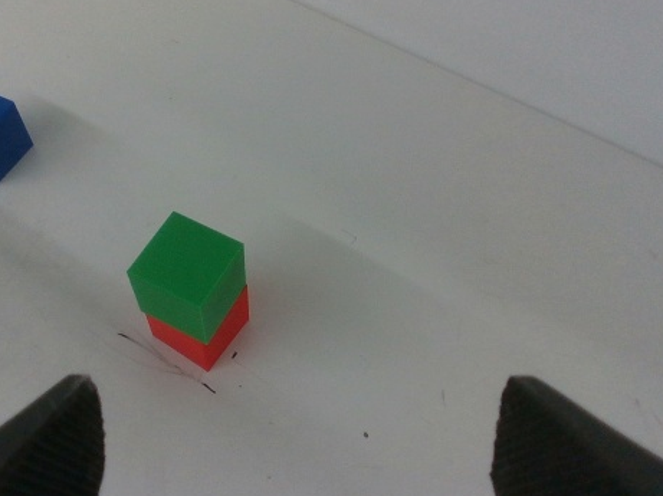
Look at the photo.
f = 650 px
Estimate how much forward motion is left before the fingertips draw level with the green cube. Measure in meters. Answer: 0.253m
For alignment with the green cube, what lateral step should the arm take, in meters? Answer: 0.053m to the left
